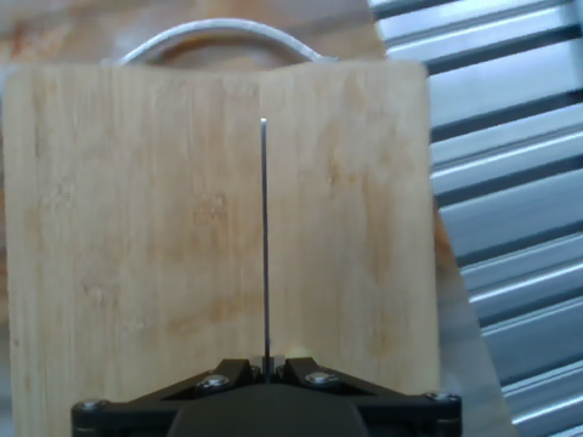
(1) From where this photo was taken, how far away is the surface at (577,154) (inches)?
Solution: Estimated at 13.7 in.
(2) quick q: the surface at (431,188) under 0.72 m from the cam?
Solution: yes
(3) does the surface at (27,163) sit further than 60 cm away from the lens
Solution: no
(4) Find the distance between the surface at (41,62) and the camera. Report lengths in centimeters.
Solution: 30.8 cm.
